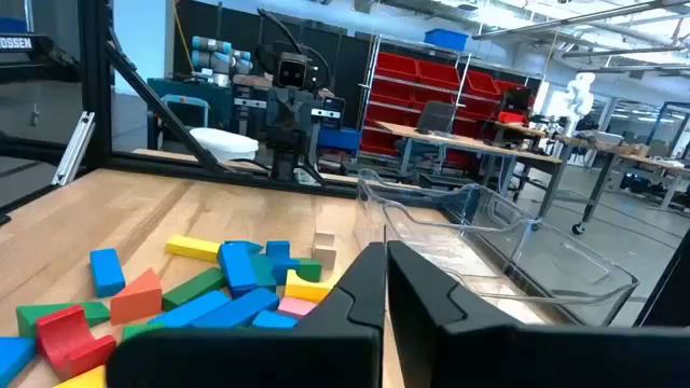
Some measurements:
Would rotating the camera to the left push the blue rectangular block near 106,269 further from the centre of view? no
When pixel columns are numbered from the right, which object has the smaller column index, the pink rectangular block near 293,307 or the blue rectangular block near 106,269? the pink rectangular block
